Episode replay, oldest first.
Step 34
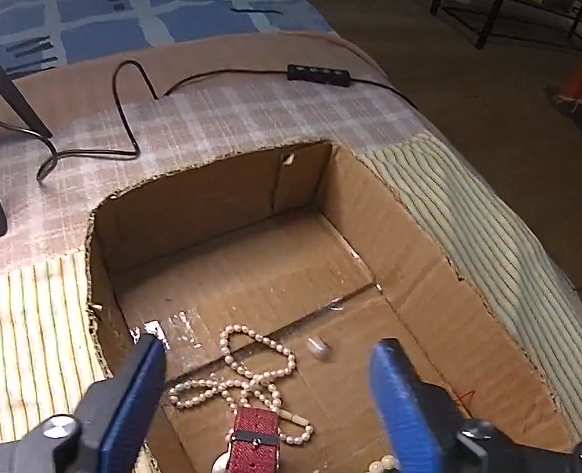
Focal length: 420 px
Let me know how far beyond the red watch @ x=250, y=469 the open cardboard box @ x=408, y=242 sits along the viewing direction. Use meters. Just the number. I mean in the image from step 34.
0.100

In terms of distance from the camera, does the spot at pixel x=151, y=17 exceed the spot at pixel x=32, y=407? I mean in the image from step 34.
Yes.

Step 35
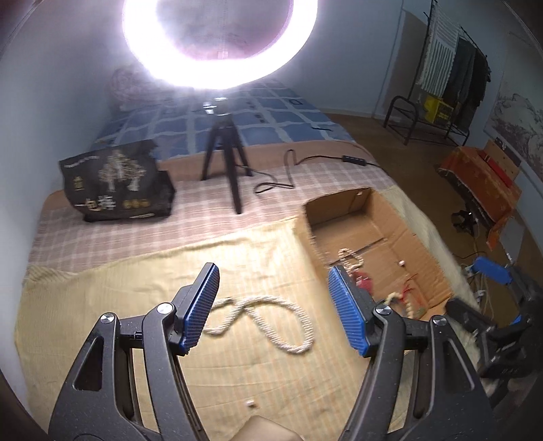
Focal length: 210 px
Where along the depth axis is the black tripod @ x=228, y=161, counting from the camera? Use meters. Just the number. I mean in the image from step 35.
0.344

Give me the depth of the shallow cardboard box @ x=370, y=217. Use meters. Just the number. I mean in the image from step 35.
0.380

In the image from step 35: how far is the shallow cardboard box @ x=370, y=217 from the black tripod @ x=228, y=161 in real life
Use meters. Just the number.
0.285

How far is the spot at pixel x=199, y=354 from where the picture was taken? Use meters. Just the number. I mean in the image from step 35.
0.211

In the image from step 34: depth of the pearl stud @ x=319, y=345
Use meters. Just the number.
0.245

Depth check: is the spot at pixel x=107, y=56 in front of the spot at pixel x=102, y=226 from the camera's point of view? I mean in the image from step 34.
No.

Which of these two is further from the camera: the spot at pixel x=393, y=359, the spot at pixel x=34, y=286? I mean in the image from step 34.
spot at pixel x=34, y=286

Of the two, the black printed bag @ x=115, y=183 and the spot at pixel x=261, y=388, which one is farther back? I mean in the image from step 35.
black printed bag @ x=115, y=183

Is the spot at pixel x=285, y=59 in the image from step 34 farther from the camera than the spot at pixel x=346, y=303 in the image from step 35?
Yes.

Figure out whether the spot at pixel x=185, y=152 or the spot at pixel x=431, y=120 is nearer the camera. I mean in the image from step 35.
spot at pixel x=185, y=152

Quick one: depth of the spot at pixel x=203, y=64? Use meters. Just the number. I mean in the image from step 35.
0.221

